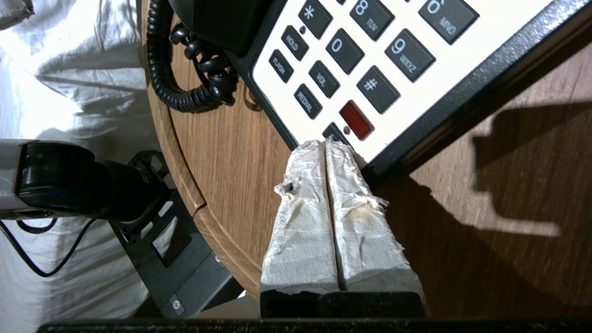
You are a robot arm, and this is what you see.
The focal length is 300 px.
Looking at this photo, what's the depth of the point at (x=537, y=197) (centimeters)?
10.9 centimeters
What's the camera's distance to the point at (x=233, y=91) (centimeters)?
18.3 centimeters
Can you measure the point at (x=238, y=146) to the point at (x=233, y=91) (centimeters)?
3.8 centimeters
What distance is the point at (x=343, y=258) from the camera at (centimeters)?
7.6 centimeters
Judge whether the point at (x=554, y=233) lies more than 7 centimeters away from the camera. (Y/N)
Y
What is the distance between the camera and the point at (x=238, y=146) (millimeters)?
202 millimeters
